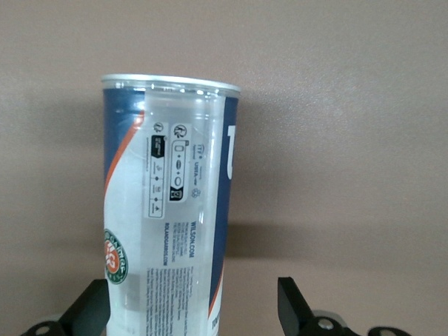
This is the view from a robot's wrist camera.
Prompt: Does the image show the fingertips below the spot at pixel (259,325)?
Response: No.

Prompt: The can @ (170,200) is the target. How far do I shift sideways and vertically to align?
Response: You'd go 0.9cm left and 5.3cm up.

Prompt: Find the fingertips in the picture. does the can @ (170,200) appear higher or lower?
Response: In the picture, the can @ (170,200) appears higher than the fingertips.

